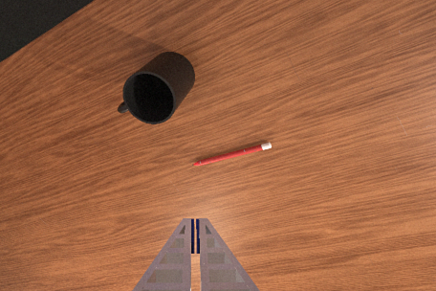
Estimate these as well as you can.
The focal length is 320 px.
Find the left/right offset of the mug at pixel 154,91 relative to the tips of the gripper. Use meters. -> 0.059 m left.
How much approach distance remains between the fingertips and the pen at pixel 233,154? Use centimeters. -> 31.5 cm.
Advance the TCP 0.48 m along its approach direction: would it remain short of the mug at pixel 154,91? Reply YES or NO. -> NO.
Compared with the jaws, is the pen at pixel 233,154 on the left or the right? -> Right.
